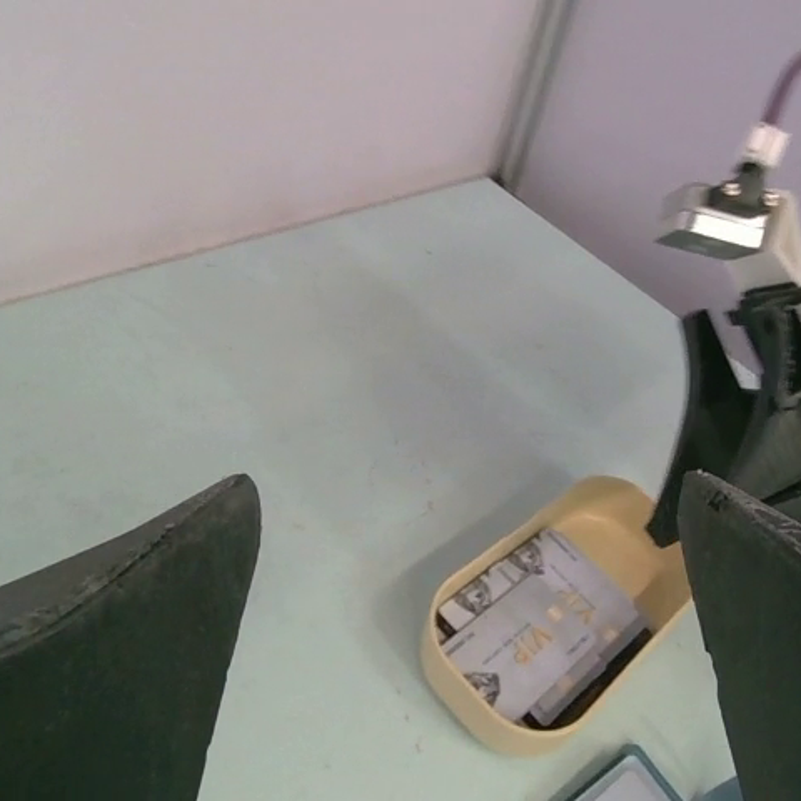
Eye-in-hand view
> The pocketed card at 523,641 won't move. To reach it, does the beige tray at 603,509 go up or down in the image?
Down
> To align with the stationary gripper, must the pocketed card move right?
No
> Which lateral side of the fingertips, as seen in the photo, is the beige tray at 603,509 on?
Right
